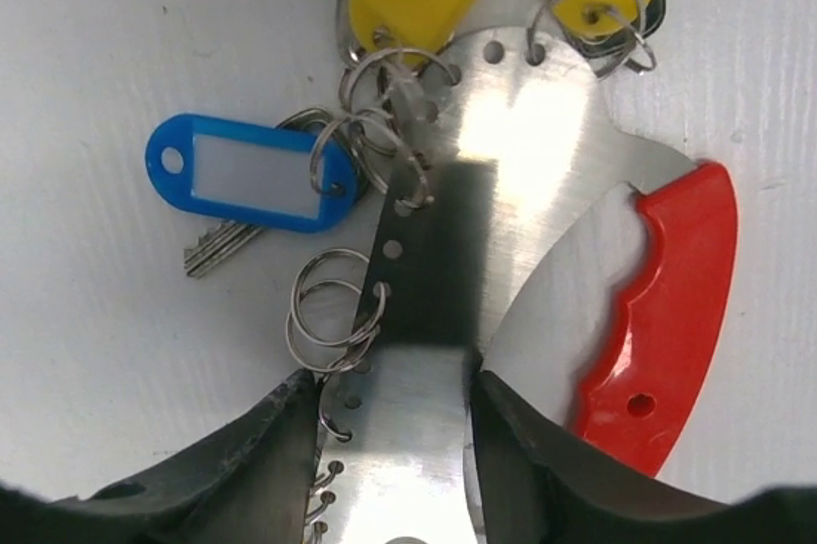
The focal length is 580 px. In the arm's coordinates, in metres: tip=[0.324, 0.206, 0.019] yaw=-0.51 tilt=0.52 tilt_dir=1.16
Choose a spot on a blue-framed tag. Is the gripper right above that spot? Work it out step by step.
Blue-framed tag: at (243, 172)
Spot straight below the gripper: (395, 385)
Offset right in the image ~ -0.035 m
Offset up in the image ~ 0.054 m
Image right, in the arm's axes = (cos(yaw), sin(yaw)) = (cos(-0.51), sin(-0.51)) = (0.873, -0.488)
Image up, in the arm's axes = (-sin(yaw), cos(yaw)) = (0.488, 0.873)
Move = offset right * image right + offset up * image up = -0.035 * (0.873, -0.488) + 0.054 * (0.488, 0.873) = (-0.004, 0.064) m
New position = tip + move = (0.324, 0.206) + (-0.004, 0.064) = (0.320, 0.270) m
Distance to move = sqrt((-0.004)**2 + 0.064**2) = 0.064 m
Lined up (within 0.02 m)? 0.064 >= 0.02, so no
